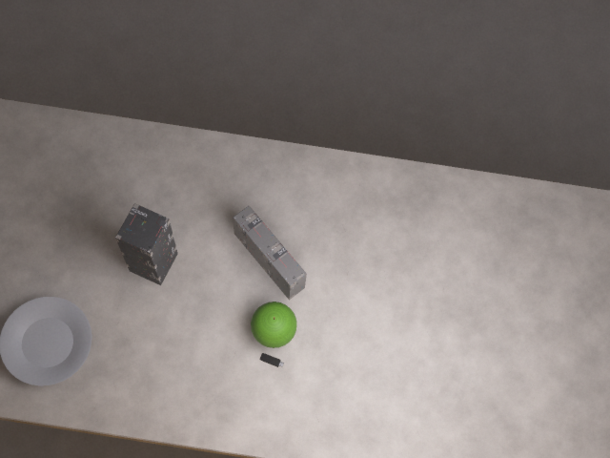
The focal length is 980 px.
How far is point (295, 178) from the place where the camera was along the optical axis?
74.28 inches

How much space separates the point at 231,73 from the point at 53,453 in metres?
1.087

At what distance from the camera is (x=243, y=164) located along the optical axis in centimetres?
189.3

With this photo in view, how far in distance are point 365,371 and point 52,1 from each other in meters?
1.536

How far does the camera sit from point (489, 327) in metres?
1.797

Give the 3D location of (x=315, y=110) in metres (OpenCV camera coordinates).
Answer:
(0.029, -0.319, 2.629)

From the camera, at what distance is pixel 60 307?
5.794 ft

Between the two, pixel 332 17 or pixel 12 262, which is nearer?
pixel 12 262

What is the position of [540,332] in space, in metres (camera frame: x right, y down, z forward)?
(0.434, 0.190, 1.798)

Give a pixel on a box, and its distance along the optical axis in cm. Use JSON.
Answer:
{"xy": [147, 243], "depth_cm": 163.5}

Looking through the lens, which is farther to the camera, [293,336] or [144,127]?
[144,127]

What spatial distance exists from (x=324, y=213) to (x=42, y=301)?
54.5cm

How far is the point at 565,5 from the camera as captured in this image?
109.32 inches

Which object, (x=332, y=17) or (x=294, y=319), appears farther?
(x=332, y=17)

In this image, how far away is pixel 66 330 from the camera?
1.761 metres

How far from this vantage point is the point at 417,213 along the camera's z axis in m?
1.871

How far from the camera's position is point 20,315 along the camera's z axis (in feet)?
5.763

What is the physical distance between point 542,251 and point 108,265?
817 mm
